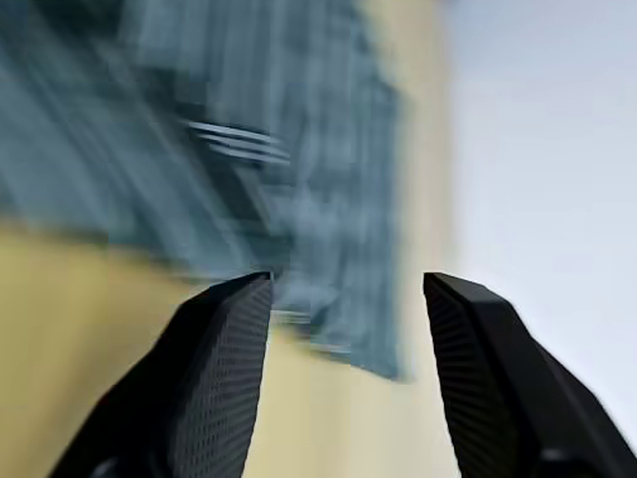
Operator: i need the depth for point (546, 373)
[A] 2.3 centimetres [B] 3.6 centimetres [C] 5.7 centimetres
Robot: C
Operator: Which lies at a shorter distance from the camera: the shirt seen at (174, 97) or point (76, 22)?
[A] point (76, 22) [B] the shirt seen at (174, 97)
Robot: A
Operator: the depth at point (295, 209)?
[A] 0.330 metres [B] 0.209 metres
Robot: B
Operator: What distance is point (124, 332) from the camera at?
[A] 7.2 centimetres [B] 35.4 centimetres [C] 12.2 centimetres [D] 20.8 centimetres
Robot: C
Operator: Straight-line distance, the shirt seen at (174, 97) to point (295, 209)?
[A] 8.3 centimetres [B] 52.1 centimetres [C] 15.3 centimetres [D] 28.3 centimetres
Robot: A
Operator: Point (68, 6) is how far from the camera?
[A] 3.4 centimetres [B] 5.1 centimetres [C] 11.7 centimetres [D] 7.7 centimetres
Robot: C
